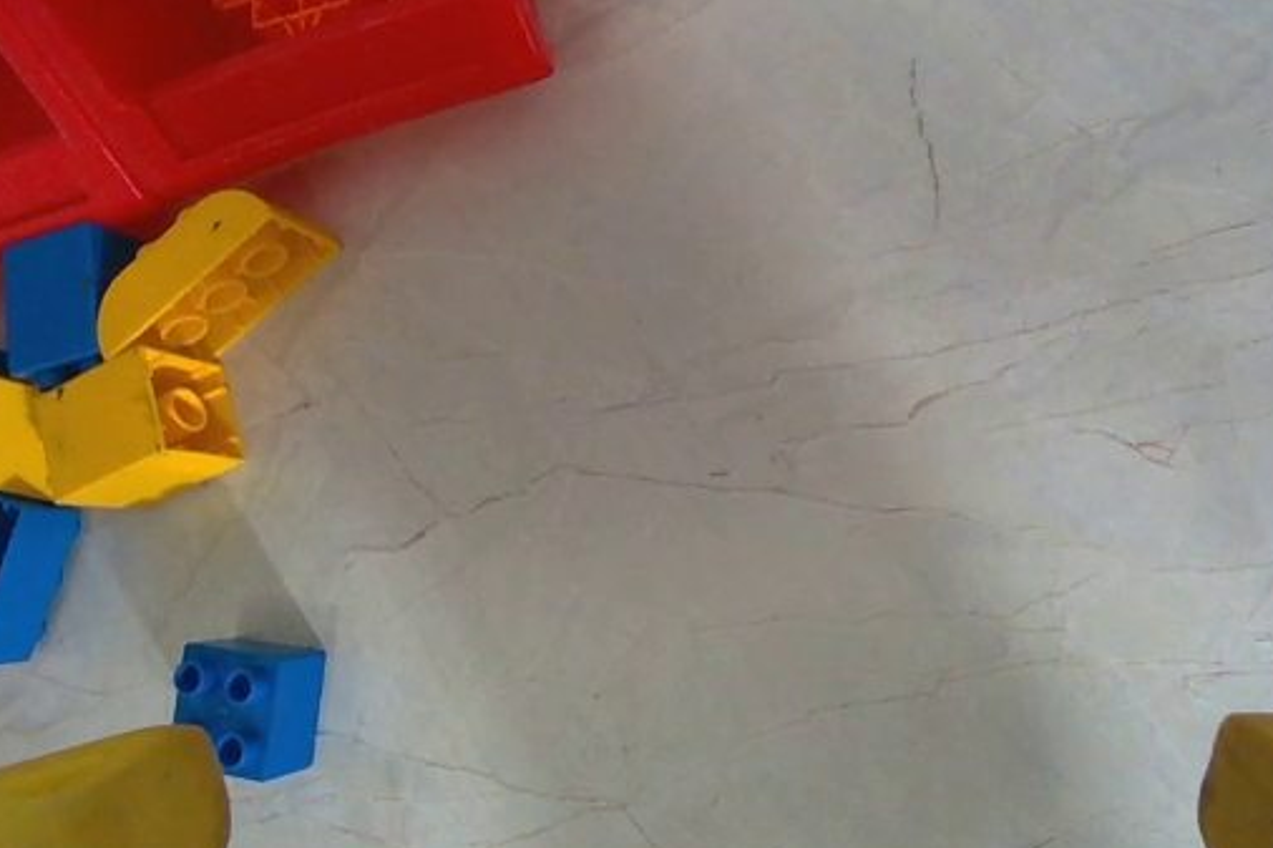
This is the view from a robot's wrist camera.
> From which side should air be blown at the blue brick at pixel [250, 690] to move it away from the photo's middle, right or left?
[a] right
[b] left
[a]
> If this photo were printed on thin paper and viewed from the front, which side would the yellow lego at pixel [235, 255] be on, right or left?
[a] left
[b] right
[a]
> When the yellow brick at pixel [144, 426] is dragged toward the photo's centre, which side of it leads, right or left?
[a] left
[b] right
[b]
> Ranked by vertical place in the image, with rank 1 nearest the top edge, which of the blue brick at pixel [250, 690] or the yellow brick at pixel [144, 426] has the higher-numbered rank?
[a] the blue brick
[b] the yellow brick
[a]
